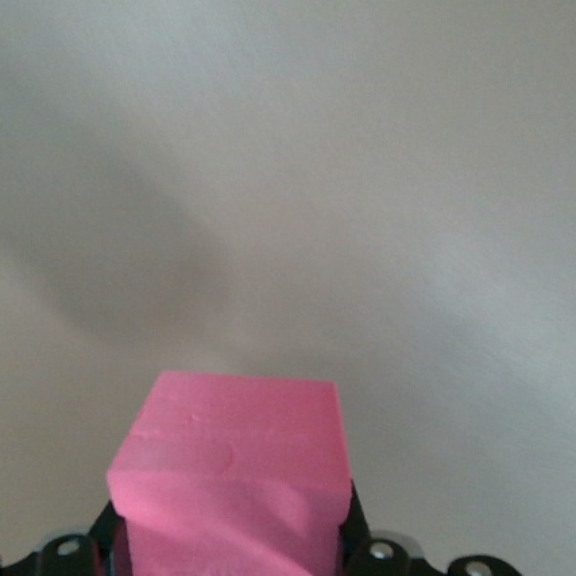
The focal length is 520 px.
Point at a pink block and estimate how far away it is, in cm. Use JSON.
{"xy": [229, 474], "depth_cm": 12.4}
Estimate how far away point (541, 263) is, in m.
0.27
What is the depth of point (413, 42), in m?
0.24
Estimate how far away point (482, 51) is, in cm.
23.9
